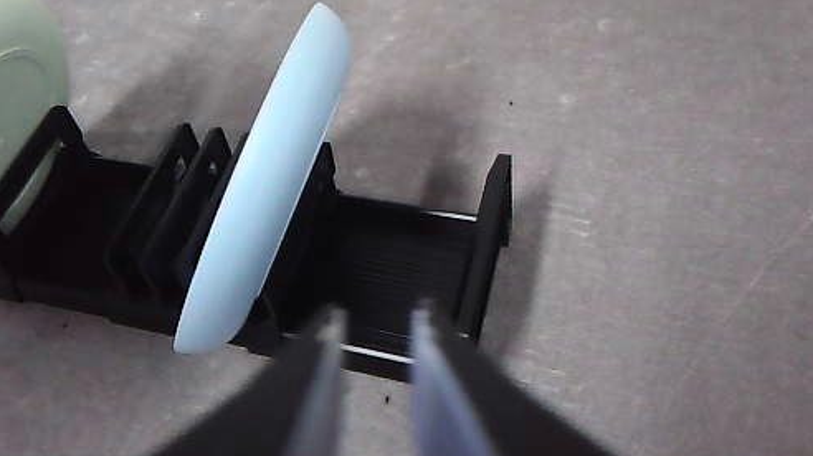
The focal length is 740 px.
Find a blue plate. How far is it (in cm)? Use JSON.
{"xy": [260, 184], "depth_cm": 30.6}
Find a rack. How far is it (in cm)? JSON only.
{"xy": [402, 256], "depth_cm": 47.4}
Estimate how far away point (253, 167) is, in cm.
30.2
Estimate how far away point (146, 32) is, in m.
0.655
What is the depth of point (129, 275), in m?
0.438
